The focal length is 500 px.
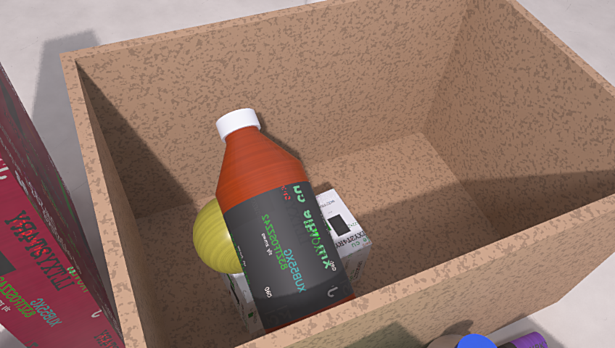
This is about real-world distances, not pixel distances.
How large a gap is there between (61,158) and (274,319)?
0.389 metres

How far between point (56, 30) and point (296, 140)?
0.424 metres

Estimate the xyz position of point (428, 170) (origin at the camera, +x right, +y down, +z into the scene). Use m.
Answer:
(0.146, -0.004, 0.602)

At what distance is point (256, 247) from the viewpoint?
0.322 m

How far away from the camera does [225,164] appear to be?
0.346 m

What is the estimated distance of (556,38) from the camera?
16.44 inches

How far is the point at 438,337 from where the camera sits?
15.39 inches

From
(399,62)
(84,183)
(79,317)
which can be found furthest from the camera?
(84,183)

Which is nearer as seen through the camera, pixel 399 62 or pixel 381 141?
pixel 399 62

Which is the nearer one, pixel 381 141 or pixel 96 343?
pixel 96 343

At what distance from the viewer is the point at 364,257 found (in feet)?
1.530

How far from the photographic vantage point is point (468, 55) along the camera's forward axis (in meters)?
0.514

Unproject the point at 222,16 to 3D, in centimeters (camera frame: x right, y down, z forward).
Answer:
(-13.0, -24.2, 76.5)

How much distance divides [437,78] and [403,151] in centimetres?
10.0

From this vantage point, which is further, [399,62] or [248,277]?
[399,62]

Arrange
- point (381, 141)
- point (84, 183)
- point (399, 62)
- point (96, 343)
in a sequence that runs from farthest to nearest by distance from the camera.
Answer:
point (381, 141) > point (84, 183) > point (399, 62) > point (96, 343)

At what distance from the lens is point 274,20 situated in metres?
0.410

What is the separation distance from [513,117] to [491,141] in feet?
0.147

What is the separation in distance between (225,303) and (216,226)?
137mm

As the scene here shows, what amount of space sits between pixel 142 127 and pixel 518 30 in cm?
34.4

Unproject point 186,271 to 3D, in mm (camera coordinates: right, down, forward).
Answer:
(-122, 98, 501)

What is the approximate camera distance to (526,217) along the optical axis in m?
0.505

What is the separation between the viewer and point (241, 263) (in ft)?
1.103
